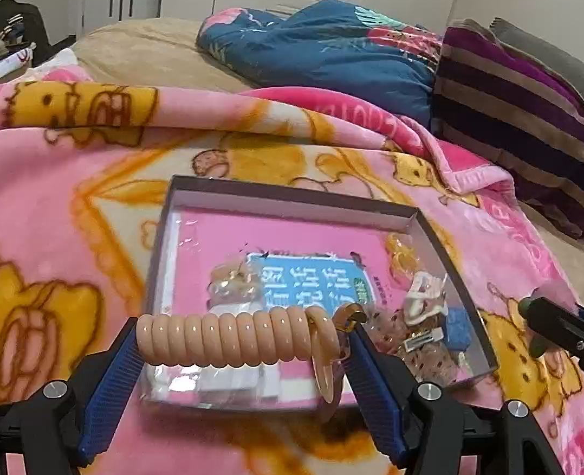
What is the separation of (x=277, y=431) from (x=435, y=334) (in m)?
0.157

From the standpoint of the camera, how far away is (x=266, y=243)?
33.6 centimetres

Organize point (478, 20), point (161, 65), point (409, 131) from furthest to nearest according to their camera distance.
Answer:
point (478, 20), point (161, 65), point (409, 131)

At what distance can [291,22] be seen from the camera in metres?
0.677

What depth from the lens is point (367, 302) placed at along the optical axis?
0.314 m

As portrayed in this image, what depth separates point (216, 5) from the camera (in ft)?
6.621

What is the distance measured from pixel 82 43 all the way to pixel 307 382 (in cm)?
111.9

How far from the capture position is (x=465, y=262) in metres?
0.417

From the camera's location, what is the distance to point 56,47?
2.010 meters

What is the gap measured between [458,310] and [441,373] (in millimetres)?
80

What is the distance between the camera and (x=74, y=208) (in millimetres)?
290

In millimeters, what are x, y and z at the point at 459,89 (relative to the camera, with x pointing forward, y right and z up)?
(569, 350, 293)

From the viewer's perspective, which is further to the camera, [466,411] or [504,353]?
[504,353]

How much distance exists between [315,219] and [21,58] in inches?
65.77

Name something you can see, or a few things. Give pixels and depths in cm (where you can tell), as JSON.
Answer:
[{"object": "pillow", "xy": [523, 124]}, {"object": "spiral hair tie", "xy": [236, 337]}, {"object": "shallow box", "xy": [285, 203], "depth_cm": 36.7}, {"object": "quilt", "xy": [328, 54], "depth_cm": 60.3}, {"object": "blue label", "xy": [312, 282], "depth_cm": 31.3}, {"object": "blanket", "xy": [25, 233], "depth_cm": 24.7}]

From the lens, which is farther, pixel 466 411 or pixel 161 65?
pixel 161 65

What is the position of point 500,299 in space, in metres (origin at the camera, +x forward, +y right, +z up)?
(0.383, 0.286, -0.080)

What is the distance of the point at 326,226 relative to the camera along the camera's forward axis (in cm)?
38.4
